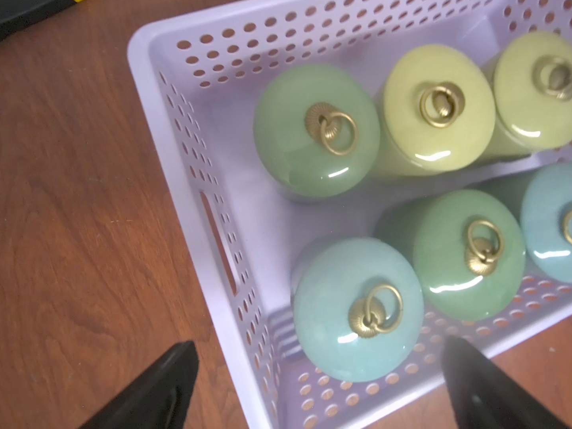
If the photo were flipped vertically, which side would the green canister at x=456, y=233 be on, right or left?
right
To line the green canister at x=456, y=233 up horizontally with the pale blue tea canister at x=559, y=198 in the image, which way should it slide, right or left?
right
